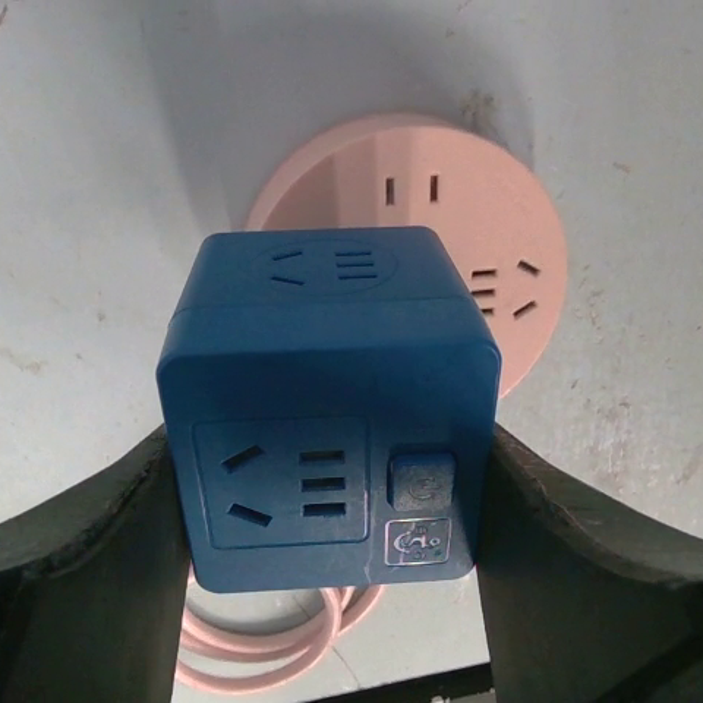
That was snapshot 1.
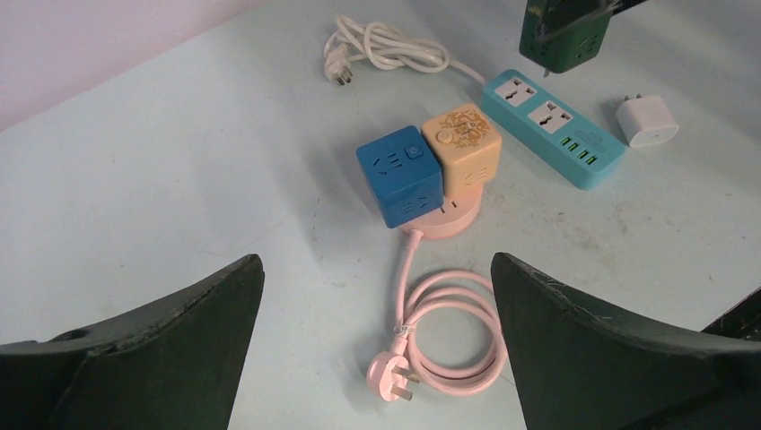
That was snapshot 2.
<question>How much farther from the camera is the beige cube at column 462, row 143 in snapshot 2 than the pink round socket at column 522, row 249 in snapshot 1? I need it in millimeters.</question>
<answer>139 millimetres</answer>
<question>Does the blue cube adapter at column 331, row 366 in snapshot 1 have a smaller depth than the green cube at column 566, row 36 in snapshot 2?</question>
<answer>Yes</answer>
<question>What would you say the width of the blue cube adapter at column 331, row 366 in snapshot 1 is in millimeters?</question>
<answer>Roughly 57 millimetres</answer>
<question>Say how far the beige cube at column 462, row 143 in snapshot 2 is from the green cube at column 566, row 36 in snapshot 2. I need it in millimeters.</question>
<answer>Roughly 126 millimetres</answer>
